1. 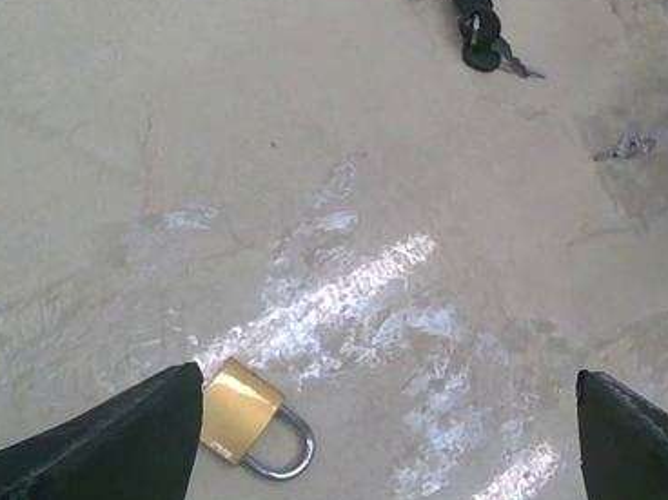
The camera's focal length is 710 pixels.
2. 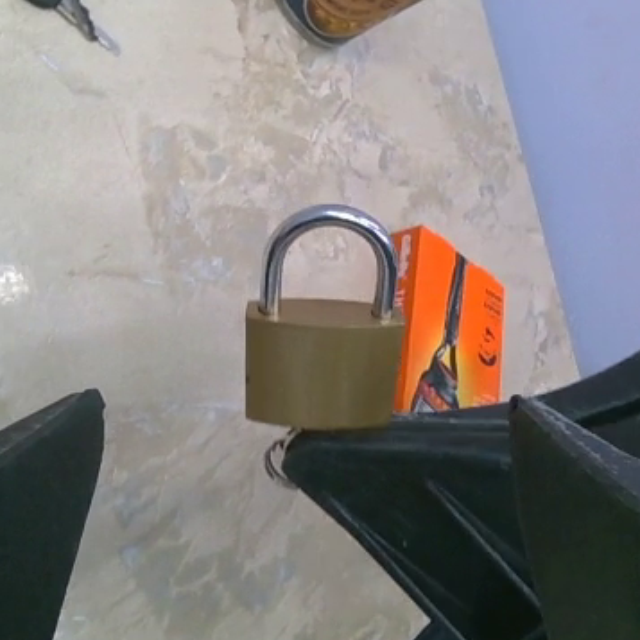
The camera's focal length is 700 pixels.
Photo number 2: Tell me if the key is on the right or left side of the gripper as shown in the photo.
Left
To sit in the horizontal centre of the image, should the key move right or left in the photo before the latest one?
Left
